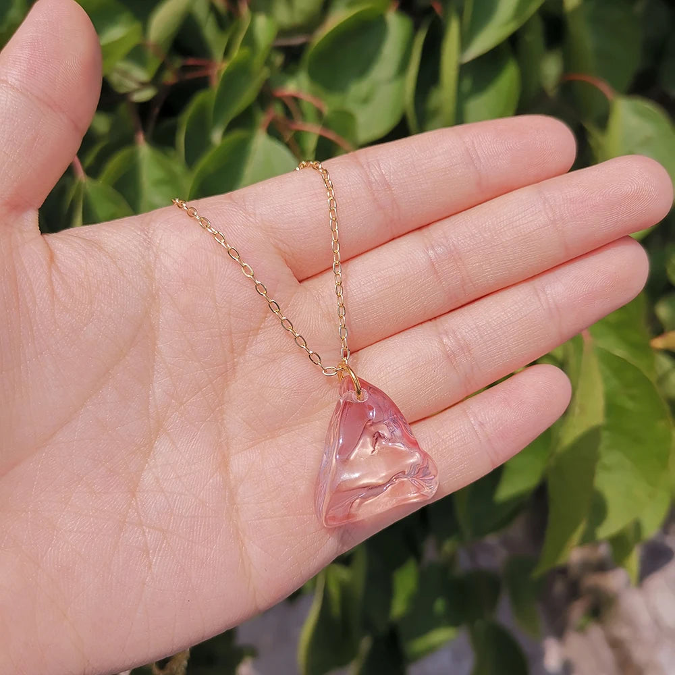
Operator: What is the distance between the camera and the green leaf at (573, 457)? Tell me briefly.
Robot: The green leaf at (573, 457) sits about 14.4 inches away.
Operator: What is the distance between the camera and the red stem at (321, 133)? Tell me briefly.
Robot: The red stem at (321, 133) sits about 15.2 inches away.
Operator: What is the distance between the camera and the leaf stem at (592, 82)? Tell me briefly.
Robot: The leaf stem at (592, 82) sits about 15.2 inches away.
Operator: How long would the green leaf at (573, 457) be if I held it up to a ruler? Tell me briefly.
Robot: It's about 3.2 inches long.
